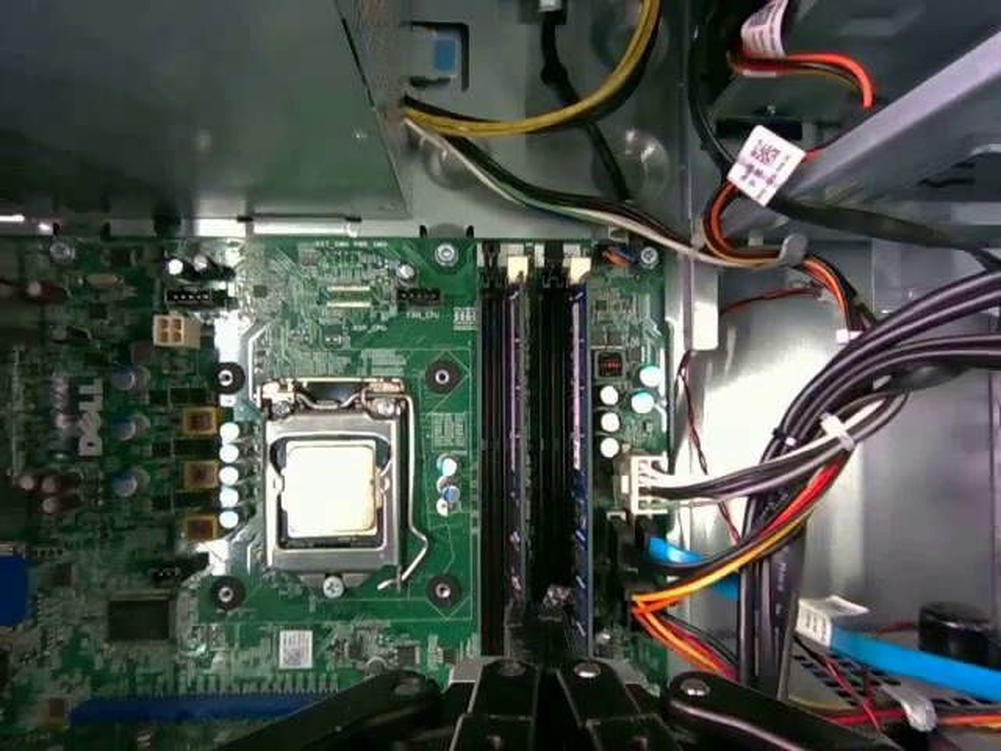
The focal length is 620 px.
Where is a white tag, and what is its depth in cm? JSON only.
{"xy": [767, 163], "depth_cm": 15.0}
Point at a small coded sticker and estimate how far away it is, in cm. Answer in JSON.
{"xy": [762, 30], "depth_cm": 16.8}
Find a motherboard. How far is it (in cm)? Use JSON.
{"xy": [304, 465], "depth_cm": 21.0}
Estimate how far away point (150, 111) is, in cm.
14.0
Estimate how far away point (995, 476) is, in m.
0.250
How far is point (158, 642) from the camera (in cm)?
21.1
